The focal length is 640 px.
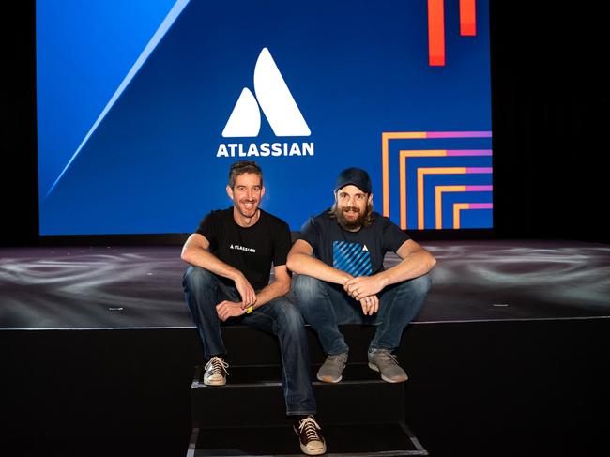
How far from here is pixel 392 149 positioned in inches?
269

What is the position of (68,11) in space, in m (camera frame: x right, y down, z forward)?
(-2.50, -2.29, 6.76)

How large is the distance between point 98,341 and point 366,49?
16.7 ft

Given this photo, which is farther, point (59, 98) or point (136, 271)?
point (59, 98)

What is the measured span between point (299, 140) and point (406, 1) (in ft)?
6.10

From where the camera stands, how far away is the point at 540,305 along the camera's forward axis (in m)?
2.96

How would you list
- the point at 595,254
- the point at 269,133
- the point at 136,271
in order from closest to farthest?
1. the point at 136,271
2. the point at 595,254
3. the point at 269,133

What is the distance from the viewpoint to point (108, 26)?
22.1ft

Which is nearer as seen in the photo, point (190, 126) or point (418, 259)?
point (418, 259)

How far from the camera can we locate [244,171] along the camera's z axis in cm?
244

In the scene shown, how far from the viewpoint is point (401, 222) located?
6.85 m

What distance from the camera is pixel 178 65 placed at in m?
6.81

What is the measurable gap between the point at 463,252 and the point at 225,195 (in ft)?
8.64

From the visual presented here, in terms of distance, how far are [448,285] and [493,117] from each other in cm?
387

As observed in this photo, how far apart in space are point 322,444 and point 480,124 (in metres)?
5.44

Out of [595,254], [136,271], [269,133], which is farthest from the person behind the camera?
[269,133]

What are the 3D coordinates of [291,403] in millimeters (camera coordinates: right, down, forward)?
(-46, 587, 2146)

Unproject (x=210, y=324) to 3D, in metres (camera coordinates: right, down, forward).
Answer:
(-0.34, 0.35, 2.33)

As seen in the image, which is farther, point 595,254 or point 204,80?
point 204,80

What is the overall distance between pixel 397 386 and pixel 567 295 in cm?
138

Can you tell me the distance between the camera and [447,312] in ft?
9.22

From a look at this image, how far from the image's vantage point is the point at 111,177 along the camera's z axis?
6.87m

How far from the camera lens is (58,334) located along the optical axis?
255cm
